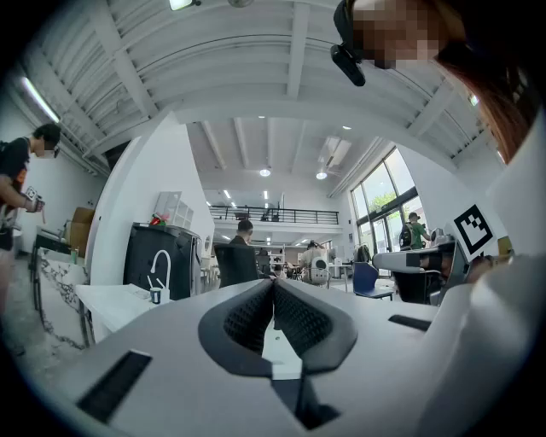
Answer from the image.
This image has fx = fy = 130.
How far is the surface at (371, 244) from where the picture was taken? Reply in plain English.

The surface at (371, 244) lies at roughly 5.097 m from the camera.

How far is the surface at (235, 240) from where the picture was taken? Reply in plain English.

The surface at (235, 240) lies at roughly 1.422 m from the camera.

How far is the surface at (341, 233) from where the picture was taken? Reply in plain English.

The surface at (341, 233) lies at roughly 6.919 m from the camera.

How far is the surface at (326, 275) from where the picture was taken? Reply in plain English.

The surface at (326, 275) lies at roughly 2.019 m from the camera.

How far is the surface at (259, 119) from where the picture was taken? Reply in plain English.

The surface at (259, 119) lies at roughly 4.486 m from the camera.

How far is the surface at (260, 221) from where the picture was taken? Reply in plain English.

The surface at (260, 221) lies at roughly 7.144 m from the camera.

